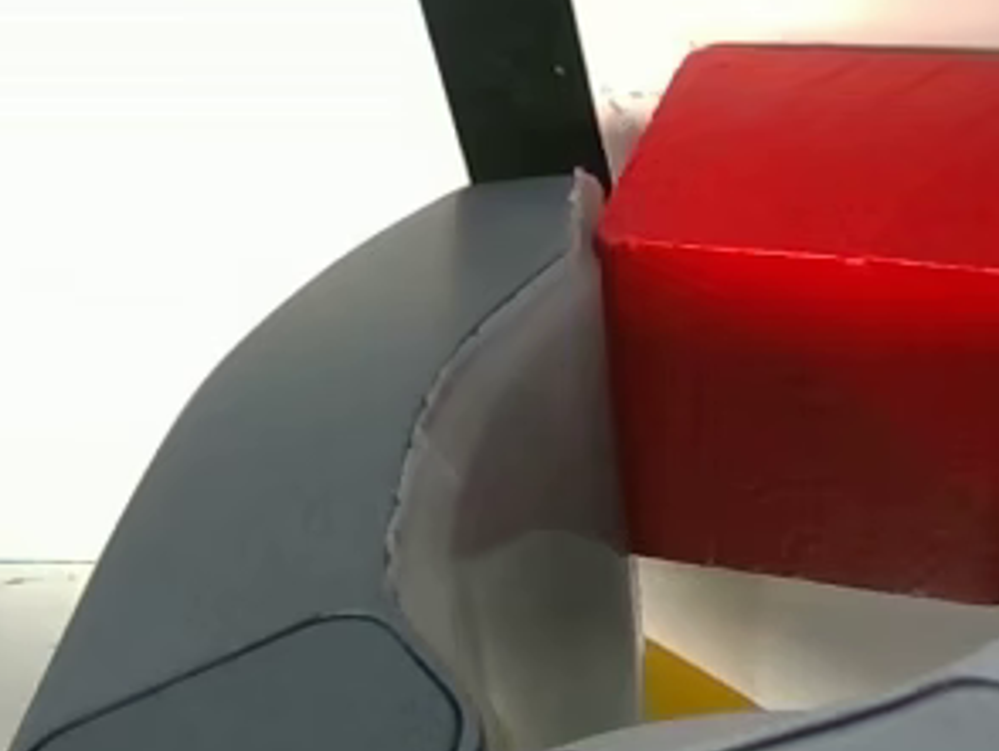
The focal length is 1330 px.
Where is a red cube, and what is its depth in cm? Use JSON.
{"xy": [840, 297], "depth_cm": 11.6}
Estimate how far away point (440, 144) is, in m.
0.165
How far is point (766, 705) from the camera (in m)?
0.208
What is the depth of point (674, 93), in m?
0.140
